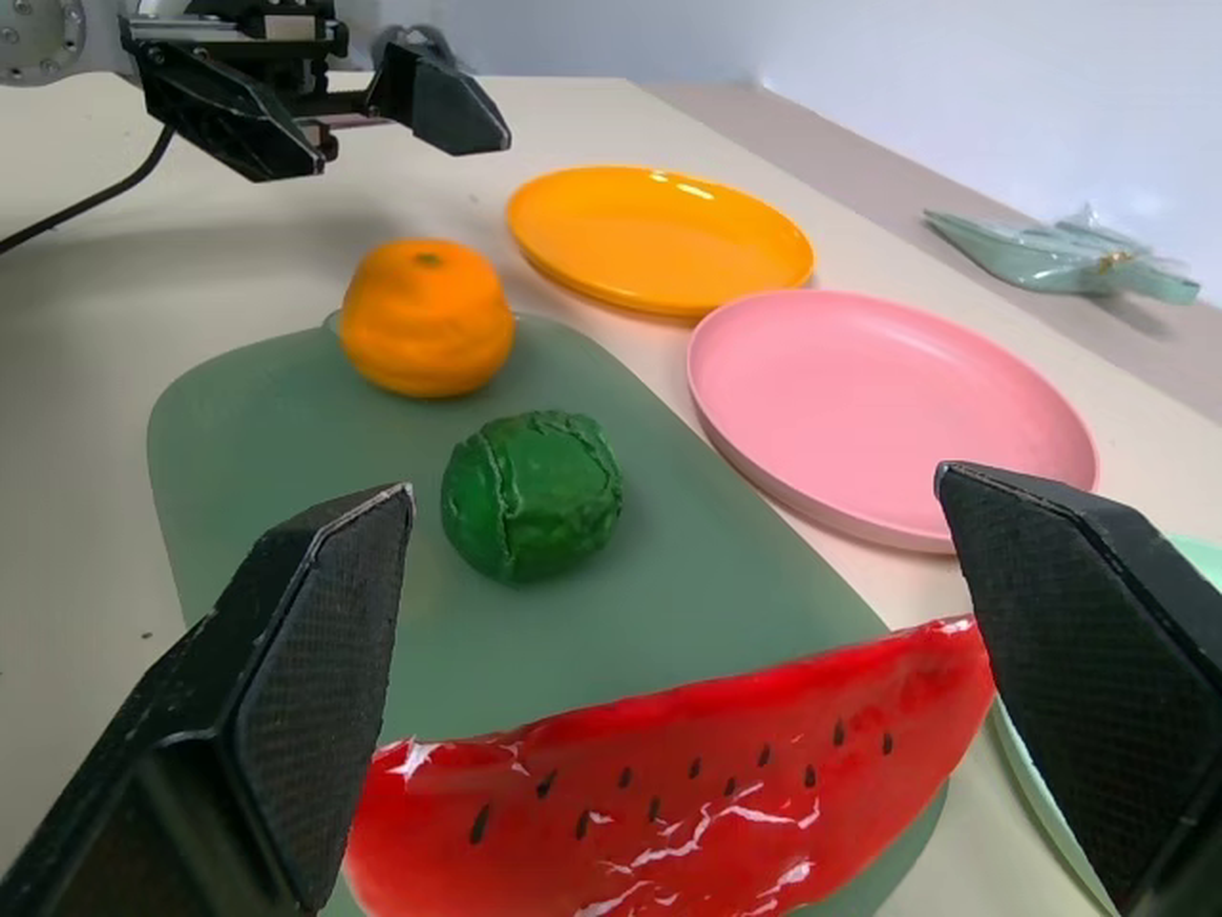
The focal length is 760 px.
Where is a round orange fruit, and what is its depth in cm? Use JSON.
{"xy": [426, 319], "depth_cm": 30.5}
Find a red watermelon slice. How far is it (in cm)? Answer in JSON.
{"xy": [728, 797], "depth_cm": 16.0}
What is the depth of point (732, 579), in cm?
28.9
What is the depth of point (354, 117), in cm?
32.4
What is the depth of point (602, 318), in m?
0.43
